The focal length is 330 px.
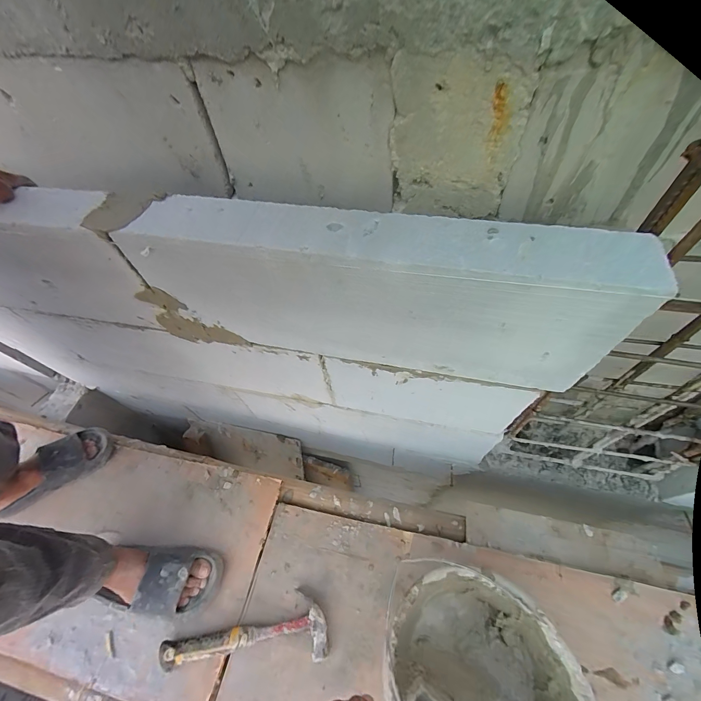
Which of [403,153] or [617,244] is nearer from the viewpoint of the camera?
[617,244]

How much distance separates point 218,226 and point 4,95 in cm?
46.2

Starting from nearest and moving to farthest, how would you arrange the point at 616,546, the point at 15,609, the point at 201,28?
the point at 201,28, the point at 15,609, the point at 616,546

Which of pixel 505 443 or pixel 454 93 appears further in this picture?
pixel 505 443

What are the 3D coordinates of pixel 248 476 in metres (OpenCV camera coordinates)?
(-0.228, 0.282, 0.745)

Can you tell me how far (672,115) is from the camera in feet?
1.07

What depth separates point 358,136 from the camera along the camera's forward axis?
0.44 meters

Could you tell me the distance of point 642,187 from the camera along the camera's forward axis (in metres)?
0.39

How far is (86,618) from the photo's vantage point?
0.62 m

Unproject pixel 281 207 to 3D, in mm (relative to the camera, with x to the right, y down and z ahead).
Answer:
(-79, -164, 382)

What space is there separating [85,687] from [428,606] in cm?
59.6

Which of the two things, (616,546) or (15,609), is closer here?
(15,609)

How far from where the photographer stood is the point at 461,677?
0.38 metres

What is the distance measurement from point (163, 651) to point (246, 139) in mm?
830

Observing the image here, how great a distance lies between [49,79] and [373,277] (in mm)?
551

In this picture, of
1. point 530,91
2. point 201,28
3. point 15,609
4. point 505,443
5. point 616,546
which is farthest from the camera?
point 505,443

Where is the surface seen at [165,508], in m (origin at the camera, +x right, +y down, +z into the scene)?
(-0.402, 0.345, 0.728)

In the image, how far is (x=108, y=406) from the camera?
1.08 meters

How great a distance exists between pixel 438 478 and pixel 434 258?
837 millimetres

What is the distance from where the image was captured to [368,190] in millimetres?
487

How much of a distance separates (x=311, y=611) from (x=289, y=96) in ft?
2.57

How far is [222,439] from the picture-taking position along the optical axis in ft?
3.51

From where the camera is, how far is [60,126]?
51.4 cm
